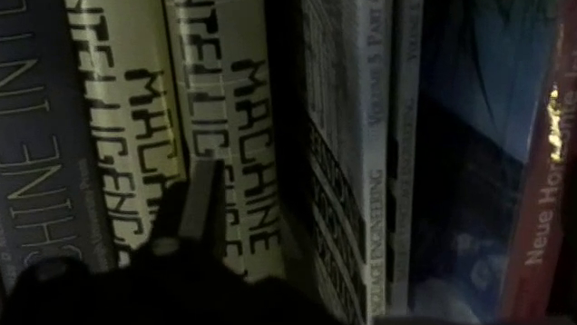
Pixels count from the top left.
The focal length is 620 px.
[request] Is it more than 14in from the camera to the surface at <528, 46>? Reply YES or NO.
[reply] NO
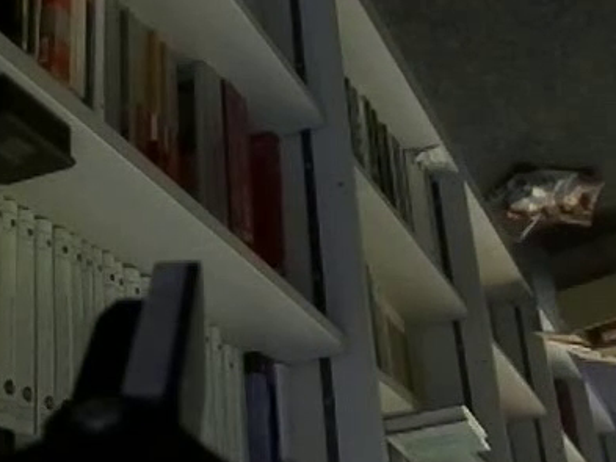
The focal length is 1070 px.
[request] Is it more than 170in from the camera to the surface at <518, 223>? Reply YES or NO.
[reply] NO
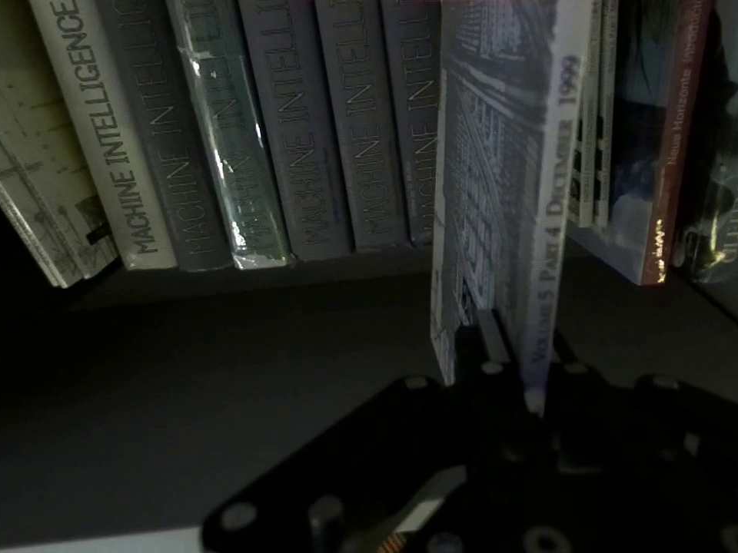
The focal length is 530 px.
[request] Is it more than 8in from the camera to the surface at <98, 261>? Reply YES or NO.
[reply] YES
